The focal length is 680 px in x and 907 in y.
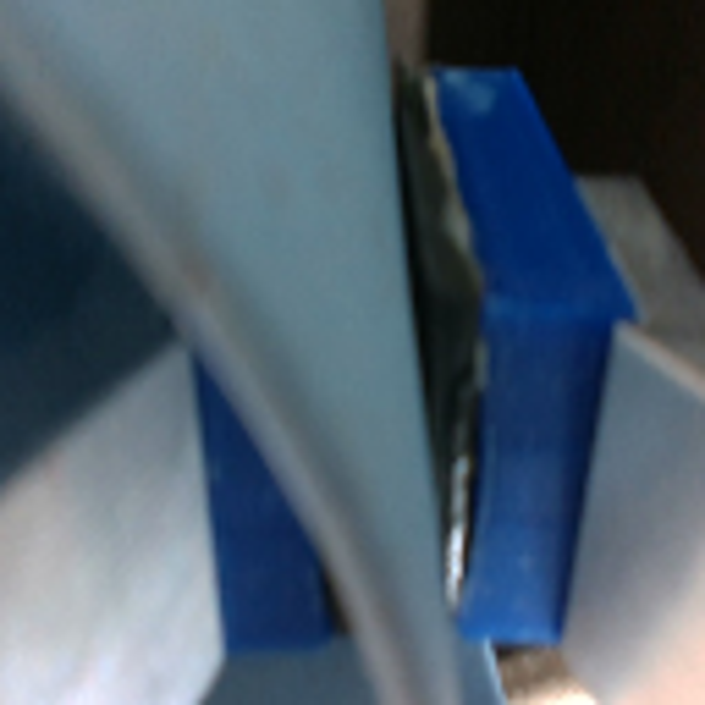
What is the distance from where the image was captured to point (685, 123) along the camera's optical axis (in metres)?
0.624

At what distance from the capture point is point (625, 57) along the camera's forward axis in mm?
591

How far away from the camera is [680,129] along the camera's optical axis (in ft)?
2.046

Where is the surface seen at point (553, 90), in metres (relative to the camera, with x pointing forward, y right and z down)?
(0.585, 0.171, -0.166)

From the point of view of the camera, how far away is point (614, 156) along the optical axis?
61.9cm

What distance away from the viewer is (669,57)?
0.602m

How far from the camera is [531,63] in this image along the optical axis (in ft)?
1.880

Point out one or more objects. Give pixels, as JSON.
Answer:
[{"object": "blue cup", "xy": [537, 305]}]

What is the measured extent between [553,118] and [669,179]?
0.131m

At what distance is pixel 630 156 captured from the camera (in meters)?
0.622

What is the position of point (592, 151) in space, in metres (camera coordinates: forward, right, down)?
(0.612, 0.213, -0.133)

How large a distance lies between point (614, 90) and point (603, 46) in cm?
3.2

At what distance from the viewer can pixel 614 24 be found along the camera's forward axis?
0.581 m
